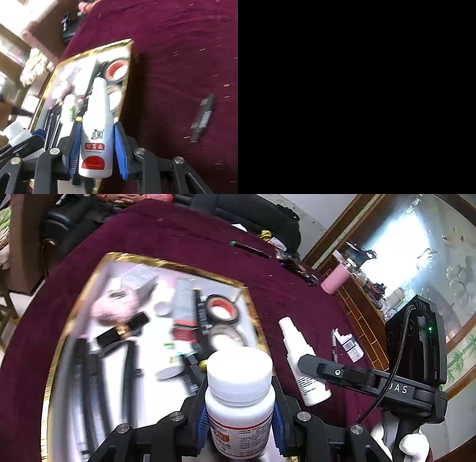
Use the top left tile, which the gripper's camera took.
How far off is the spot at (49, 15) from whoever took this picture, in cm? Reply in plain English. The spot at (49, 15) is at a depth of 104.9 cm.
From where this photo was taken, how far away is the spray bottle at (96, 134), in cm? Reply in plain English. From the viewpoint of this photo, the spray bottle at (96, 134) is 10.4 cm away.
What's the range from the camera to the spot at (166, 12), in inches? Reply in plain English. The spot at (166, 12) has a depth from the camera of 10.4 in.
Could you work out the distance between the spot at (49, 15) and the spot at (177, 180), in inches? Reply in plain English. The distance from the spot at (49, 15) to the spot at (177, 180) is 60.1 in.
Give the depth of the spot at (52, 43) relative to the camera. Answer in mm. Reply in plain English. Looking through the camera, the spot at (52, 43) is about 1151 mm away.
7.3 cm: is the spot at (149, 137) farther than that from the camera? Yes
